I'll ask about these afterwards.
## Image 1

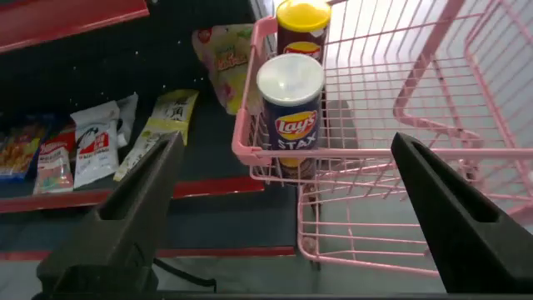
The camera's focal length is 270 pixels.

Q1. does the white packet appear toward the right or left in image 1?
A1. left

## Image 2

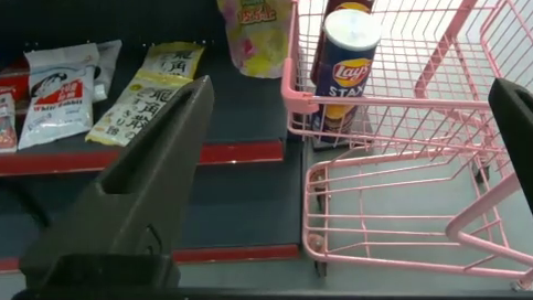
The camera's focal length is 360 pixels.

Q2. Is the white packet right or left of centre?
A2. left

